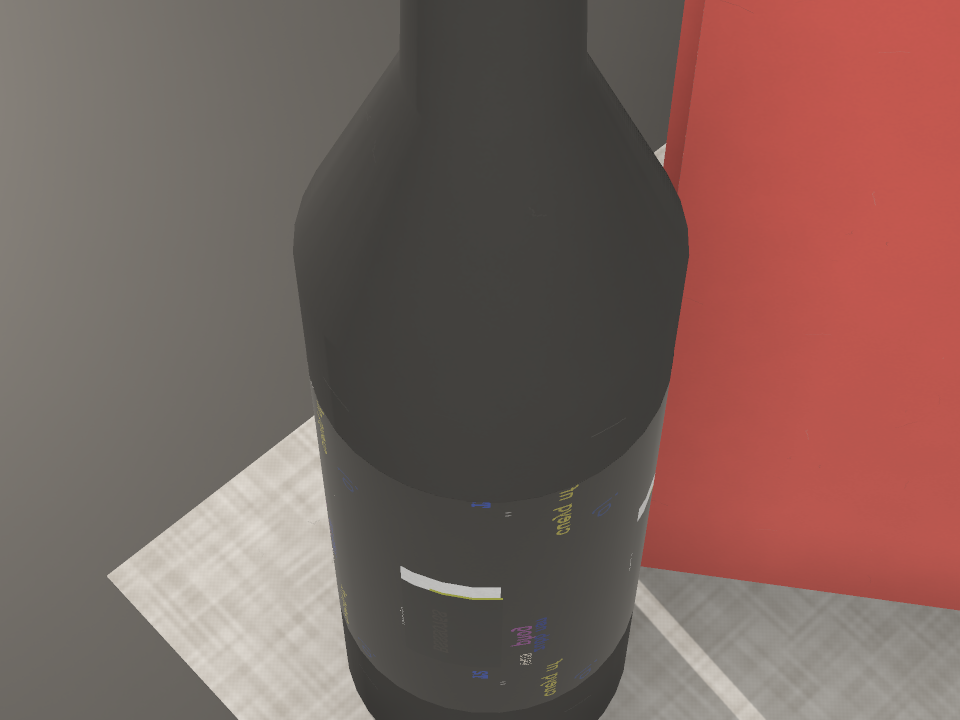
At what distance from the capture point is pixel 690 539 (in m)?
0.540

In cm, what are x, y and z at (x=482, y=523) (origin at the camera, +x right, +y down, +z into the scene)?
(0.1, 3.3, 40.7)

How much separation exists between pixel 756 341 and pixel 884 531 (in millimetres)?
92

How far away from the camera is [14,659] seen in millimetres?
543

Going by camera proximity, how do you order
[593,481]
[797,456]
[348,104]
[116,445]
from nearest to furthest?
1. [593,481]
2. [797,456]
3. [116,445]
4. [348,104]

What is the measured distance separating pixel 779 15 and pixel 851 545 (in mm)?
204

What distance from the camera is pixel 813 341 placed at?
17.72 inches

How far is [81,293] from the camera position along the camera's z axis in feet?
1.984

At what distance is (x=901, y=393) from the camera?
18.22 inches

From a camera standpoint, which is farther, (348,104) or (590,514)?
(348,104)

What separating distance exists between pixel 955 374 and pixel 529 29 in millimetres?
177

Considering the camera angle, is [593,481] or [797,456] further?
[797,456]

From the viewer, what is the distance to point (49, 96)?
0.644 meters

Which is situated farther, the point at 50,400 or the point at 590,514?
the point at 50,400

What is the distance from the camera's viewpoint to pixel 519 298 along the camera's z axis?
35.5cm

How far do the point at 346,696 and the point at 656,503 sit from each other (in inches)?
3.83

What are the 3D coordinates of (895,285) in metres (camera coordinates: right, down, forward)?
(0.088, -0.016, 0.427)

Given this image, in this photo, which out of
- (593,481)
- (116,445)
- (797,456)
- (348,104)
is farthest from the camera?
(348,104)

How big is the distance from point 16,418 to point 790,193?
0.268m

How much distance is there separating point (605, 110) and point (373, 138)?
4.1cm

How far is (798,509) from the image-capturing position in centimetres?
51.6

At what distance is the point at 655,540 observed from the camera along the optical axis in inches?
21.38

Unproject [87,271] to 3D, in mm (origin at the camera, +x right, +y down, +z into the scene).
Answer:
(-118, -27, 609)
